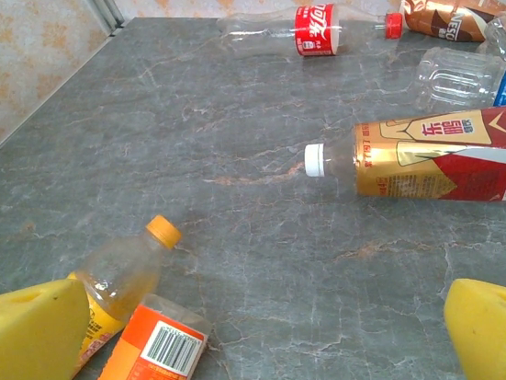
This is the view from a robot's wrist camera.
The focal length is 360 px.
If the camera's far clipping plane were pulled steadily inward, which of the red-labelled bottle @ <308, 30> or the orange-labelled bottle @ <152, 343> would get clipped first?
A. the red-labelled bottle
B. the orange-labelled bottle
A. the red-labelled bottle
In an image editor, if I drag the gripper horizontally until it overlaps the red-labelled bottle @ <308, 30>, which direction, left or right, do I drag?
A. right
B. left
A. right
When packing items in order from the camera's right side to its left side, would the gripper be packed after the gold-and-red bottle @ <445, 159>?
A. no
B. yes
B. yes
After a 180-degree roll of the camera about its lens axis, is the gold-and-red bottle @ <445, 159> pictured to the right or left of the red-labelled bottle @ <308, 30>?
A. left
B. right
A. left
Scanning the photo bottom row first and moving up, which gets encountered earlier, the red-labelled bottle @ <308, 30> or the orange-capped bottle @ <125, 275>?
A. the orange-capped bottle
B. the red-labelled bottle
A. the orange-capped bottle
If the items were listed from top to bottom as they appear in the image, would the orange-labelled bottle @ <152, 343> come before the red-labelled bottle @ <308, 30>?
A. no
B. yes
A. no
